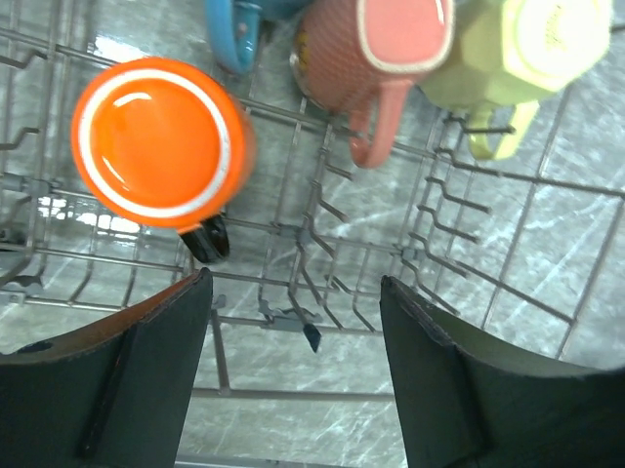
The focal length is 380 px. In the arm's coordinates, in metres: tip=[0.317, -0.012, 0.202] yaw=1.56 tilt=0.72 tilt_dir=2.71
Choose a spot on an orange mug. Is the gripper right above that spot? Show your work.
Orange mug: pixel (161, 141)
Going straight down, the gripper lands at: (230, 206)
Error right in the image: about -0.048 m
Error up in the image: about 0.052 m
Image right, in the arm's axes = (cos(yaw), sin(yaw)) = (cos(1.56), sin(1.56)) = (0.011, 1.000)
Image up, in the arm's axes = (-sin(yaw), cos(yaw)) = (-1.000, 0.011)
Move = error right * image right + error up * image up = -0.048 * (0.011, 1.000) + 0.052 * (-1.000, 0.011) = (-0.053, -0.047) m
Goal = tip + move = (0.317, -0.012) + (-0.053, -0.047) = (0.264, -0.059) m
Length of the move = sqrt((-0.053)^2 + (-0.047)^2) = 0.071 m
Lined up (within 0.02 m)? 0.071 >= 0.02, so no
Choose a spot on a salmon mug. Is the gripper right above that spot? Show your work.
Salmon mug: pixel (376, 50)
Going straight down, the gripper lands at: (230, 206)
Error right in the image: about 0.052 m
Error up in the image: about 0.097 m
Image right, in the arm's axes = (cos(yaw), sin(yaw)) = (cos(1.56), sin(1.56)) = (0.011, 1.000)
Image up, in the arm's axes = (-sin(yaw), cos(yaw)) = (-1.000, 0.011)
Move = error right * image right + error up * image up = 0.052 * (0.011, 1.000) + 0.097 * (-1.000, 0.011) = (-0.096, 0.053) m
Goal = tip + move = (0.317, -0.012) + (-0.096, 0.053) = (0.221, 0.041) m
Length of the move = sqrt((-0.096)^2 + 0.053^2) = 0.110 m
Lined up (within 0.02 m)? 0.110 >= 0.02, so no
